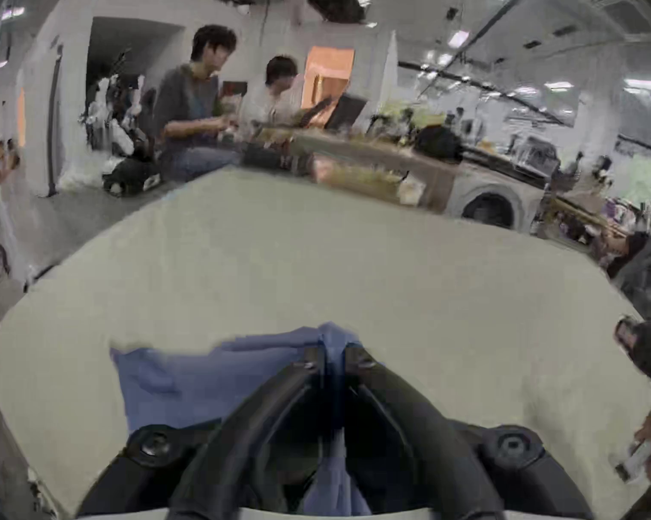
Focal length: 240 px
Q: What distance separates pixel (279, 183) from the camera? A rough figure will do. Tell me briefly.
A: Pixel (279, 183) sits 36 inches from the camera.
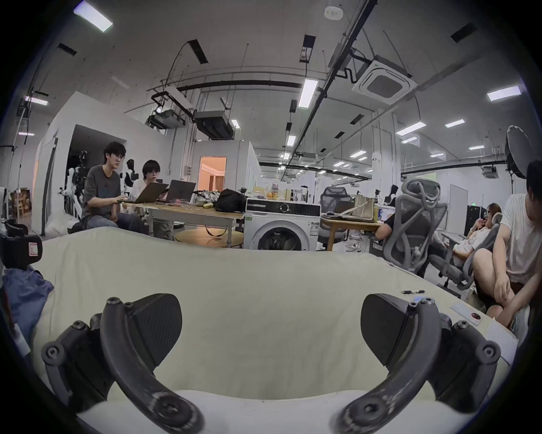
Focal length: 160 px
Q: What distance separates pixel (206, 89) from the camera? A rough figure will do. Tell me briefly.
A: Pixel (206, 89) sits 181 inches from the camera.
